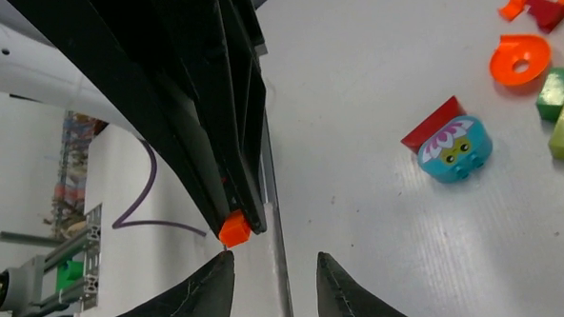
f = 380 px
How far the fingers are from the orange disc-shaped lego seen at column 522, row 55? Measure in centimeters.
approximately 32.2cm

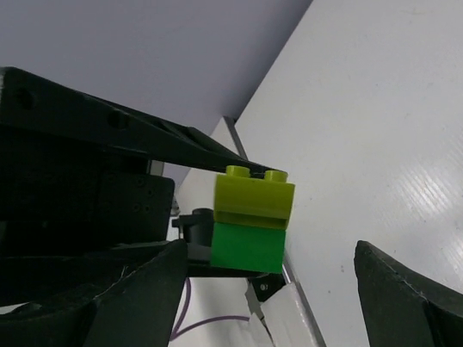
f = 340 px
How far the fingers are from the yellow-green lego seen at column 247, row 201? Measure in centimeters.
approximately 2.5cm

